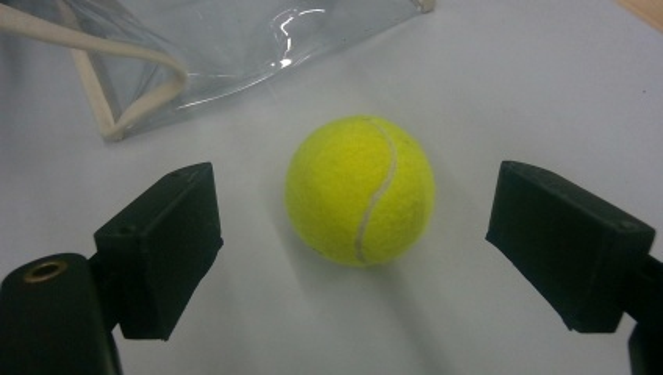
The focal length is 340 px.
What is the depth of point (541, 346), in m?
0.152
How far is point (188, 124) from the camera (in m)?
0.218
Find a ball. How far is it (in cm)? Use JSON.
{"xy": [360, 189], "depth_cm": 12.9}
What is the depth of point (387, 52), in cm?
23.8
